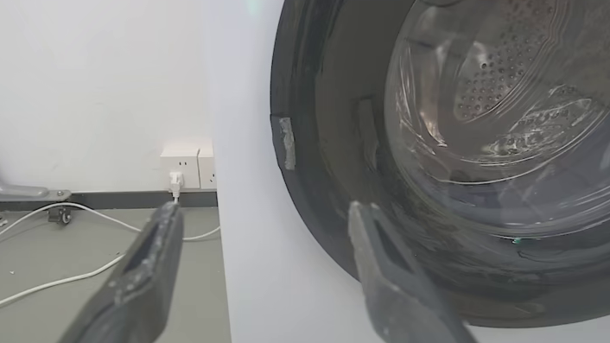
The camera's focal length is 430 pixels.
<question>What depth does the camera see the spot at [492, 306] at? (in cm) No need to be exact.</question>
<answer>About 45cm from the camera.</answer>
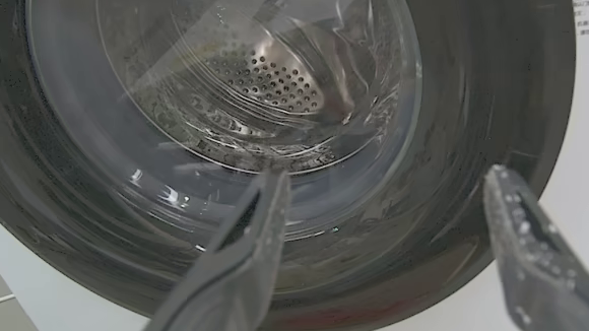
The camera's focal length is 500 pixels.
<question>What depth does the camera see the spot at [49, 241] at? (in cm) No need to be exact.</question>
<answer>About 48cm from the camera.</answer>
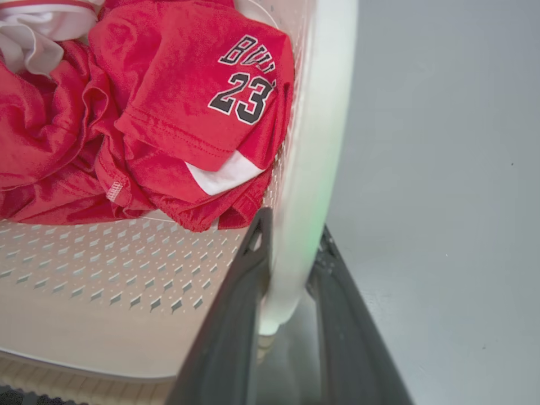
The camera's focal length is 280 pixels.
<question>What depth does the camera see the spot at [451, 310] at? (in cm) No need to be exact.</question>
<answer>About 31cm from the camera.</answer>
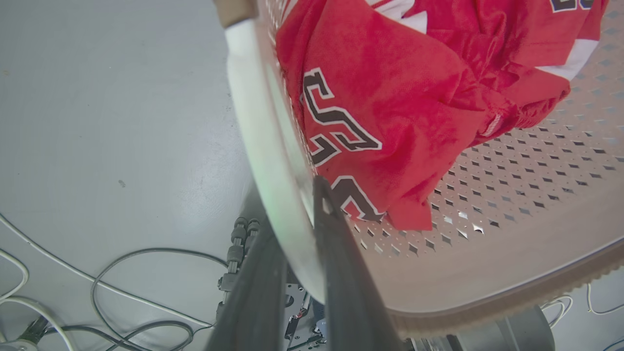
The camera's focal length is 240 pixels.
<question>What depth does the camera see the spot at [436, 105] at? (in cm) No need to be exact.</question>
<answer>About 19cm from the camera.</answer>
